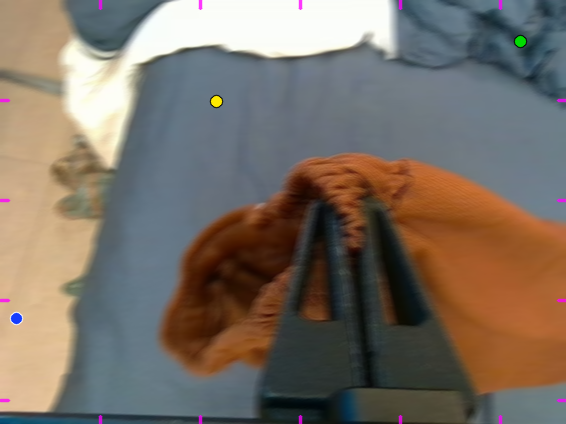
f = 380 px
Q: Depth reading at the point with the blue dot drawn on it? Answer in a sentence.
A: From where the picture was taken, the point with the blue dot drawn on it is about 99.0 centimeters away.
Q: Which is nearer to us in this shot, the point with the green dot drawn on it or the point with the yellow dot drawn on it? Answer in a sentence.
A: Comparing the point with the green dot drawn on it and the point with the yellow dot drawn on it, the smaller distance from the camera belongs to the point with the yellow dot drawn on it.
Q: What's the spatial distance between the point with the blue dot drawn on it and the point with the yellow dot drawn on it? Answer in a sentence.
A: A string stretched from the point with the blue dot drawn on it to the point with the yellow dot drawn on it would measure 77.8 centimeters.
